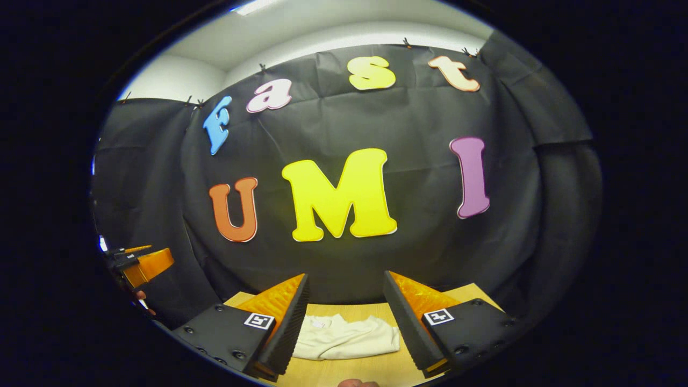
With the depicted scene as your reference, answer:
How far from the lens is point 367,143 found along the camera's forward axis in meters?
0.549

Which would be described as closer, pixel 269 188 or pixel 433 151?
pixel 433 151

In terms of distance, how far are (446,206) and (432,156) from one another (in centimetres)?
19.4

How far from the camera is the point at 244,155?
2.020ft

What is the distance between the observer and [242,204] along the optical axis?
2.056ft

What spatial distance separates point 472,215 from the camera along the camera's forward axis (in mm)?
492

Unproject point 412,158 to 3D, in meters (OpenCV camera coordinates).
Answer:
(0.223, -0.147, 0.523)

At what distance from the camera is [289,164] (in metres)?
0.590

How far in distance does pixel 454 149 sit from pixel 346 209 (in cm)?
45.0

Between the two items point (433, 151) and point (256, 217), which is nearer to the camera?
point (433, 151)

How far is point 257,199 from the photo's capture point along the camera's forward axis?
615mm

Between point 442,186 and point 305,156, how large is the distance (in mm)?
484

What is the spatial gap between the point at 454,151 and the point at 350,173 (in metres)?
0.381

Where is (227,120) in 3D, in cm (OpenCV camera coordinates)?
(-57.4, -42.7, 61.4)

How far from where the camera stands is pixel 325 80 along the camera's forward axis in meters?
0.571

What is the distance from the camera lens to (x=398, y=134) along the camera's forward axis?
1.748ft
